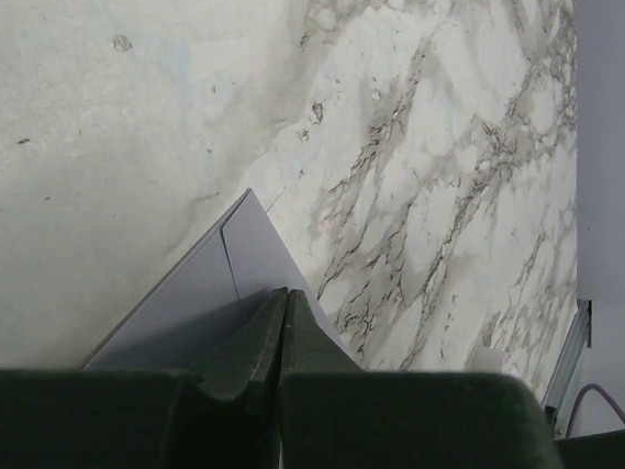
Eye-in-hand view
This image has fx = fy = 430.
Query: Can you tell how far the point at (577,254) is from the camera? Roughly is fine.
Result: 59 cm
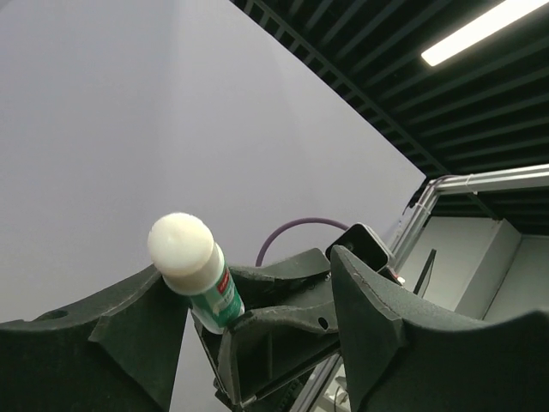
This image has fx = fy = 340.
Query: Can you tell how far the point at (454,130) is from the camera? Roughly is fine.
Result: 261 cm
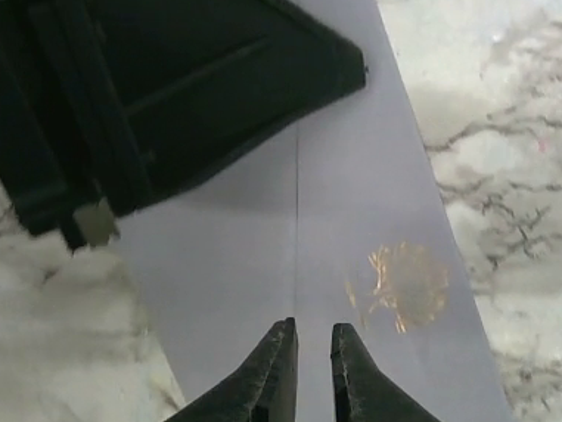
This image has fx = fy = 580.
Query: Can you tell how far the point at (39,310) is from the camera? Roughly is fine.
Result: 22 cm
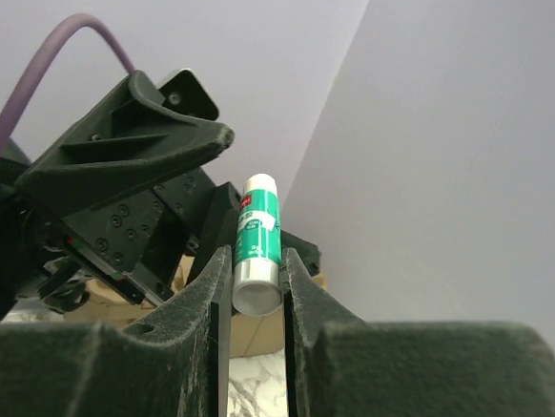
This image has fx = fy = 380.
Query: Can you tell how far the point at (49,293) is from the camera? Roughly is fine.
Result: 22 cm
